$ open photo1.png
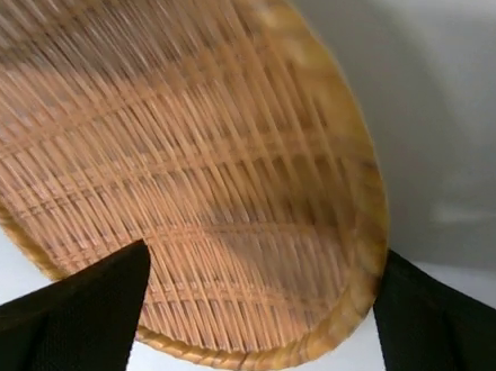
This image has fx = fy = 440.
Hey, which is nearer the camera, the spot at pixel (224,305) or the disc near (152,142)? The disc near (152,142).
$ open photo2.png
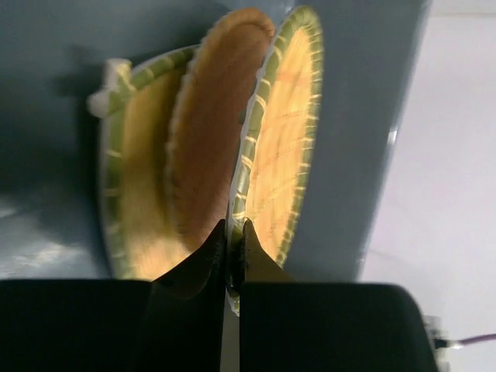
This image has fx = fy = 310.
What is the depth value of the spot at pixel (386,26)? Around 30.3cm.
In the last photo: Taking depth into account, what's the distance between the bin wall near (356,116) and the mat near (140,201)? Around 26.8cm.
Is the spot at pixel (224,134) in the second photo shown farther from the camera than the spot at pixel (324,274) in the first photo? Yes.
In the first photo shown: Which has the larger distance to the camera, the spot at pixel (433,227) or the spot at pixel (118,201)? The spot at pixel (118,201).
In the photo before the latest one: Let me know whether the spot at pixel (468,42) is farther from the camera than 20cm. No.
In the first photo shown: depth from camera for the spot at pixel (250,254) Around 14.9cm.
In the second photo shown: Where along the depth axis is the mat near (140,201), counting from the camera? Around 15.4cm.
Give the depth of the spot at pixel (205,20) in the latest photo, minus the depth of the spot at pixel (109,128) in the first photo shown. 4.5cm.
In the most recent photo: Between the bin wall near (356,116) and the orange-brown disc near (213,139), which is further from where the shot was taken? The bin wall.
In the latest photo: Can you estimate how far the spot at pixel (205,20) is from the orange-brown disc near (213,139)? Around 7.9cm.
